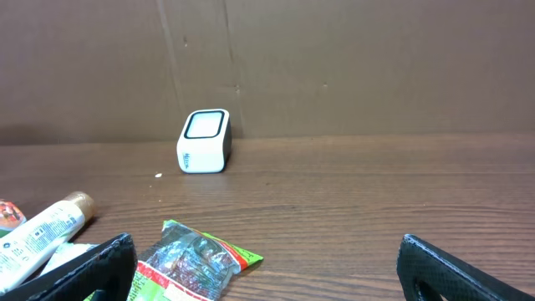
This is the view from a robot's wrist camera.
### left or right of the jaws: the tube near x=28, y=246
Hmm, left.

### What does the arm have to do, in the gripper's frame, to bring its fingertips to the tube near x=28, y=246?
The gripper should go 288 mm left, 172 mm down and 174 mm forward.

